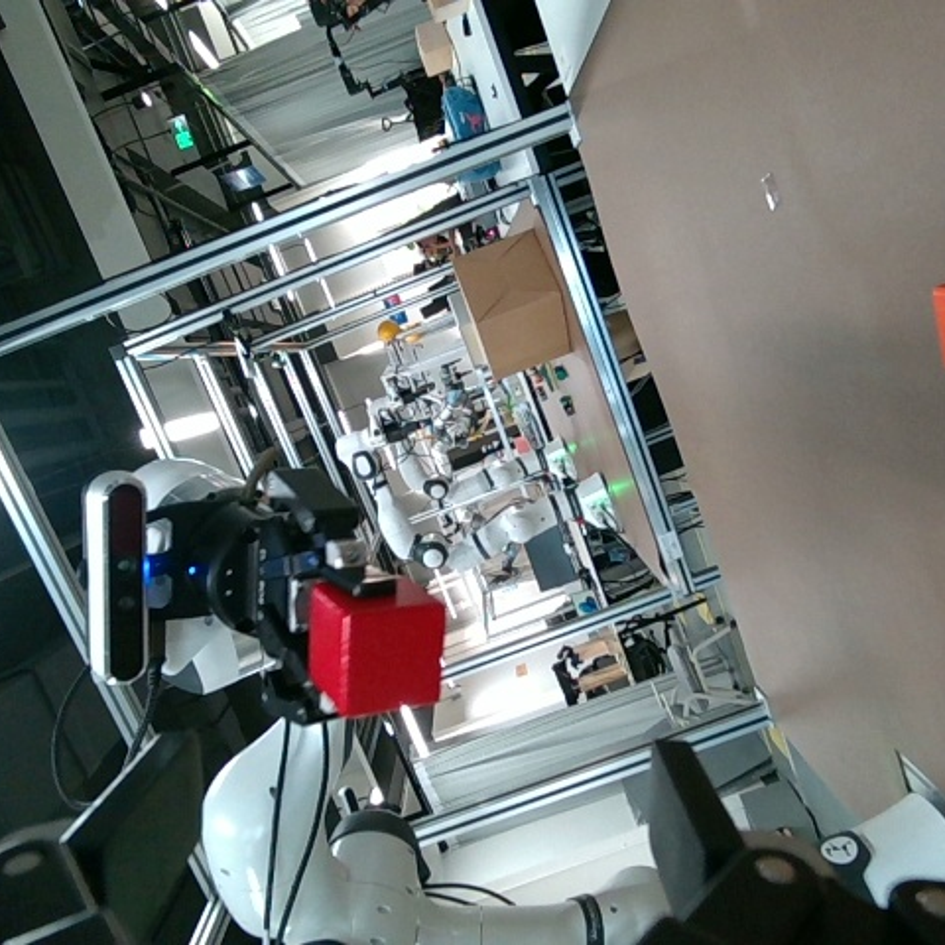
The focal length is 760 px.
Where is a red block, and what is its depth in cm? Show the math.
Position in the image: (373, 644)
Opposite edges: (310, 647), (441, 647)
Apparent size = 441 − 310 = 131 px
Actual size ≈ 7.1 cm
Depth = focal length × actual size / apparent size = 760 × 7.1 / 131 = 41.2 cm
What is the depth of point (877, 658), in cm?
83.2
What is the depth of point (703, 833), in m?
0.12
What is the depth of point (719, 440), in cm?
112.2
